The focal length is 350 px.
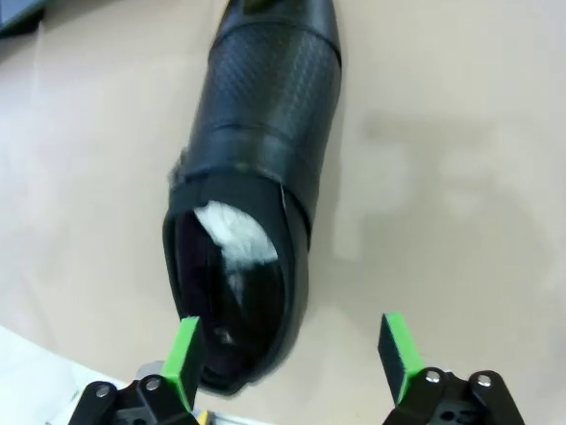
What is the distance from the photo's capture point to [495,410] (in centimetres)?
7.3

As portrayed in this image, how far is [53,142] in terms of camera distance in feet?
0.964

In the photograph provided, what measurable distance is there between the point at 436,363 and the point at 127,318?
0.906 ft

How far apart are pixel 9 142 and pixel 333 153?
1.228ft

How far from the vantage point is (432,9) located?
0.613 ft

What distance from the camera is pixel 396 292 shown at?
0.228 metres

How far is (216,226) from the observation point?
18.1cm

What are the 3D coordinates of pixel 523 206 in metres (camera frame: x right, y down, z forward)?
(0.159, -0.006, 0.193)

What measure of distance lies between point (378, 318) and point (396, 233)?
2.51 inches

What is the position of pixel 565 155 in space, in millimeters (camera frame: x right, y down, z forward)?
(189, -41, 177)

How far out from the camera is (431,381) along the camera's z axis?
90 mm

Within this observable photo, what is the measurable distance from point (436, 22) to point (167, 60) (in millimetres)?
197

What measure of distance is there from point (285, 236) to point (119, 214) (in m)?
0.195

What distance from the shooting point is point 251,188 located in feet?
0.482

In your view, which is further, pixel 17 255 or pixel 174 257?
pixel 17 255

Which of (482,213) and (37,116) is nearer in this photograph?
(482,213)

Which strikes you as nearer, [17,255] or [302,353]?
[302,353]

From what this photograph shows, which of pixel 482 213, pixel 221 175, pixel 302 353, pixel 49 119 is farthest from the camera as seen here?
pixel 49 119

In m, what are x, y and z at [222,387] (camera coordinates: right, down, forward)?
(-0.031, 0.089, 0.160)

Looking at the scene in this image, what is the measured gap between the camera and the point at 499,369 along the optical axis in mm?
213

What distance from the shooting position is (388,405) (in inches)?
9.60

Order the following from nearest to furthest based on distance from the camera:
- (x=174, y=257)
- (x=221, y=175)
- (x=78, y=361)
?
(x=221, y=175) → (x=174, y=257) → (x=78, y=361)

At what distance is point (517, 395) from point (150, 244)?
33.4cm
